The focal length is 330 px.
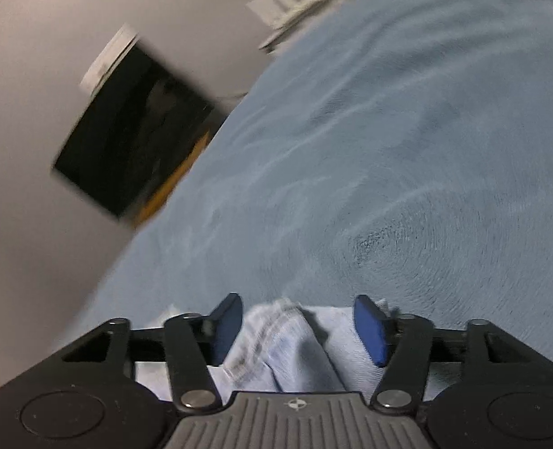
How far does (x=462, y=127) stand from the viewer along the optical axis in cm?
23.1

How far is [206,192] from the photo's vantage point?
0.579 metres

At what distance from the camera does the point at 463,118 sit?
23.3cm

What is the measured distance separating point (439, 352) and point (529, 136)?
0.194 meters

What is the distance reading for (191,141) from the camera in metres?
1.492

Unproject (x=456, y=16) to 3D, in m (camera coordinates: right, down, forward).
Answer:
(0.207, -0.240, 0.278)

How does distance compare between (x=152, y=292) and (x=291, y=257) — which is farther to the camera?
(x=152, y=292)

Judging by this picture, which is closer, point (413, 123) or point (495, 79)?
point (495, 79)

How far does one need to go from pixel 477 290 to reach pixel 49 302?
2465 mm

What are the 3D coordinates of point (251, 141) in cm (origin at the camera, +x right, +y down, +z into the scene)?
(-4.3, -14.1, 54.6)

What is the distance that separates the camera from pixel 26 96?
4.269 feet

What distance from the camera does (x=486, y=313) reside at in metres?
0.154

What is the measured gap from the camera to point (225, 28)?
1.311m

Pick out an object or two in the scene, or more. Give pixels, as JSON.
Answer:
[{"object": "jeans", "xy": [290, 348]}]

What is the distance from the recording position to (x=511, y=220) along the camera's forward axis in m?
0.168

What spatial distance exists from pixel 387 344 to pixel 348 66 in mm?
409

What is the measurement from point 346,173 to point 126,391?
0.990ft

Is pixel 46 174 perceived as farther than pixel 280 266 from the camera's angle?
Yes
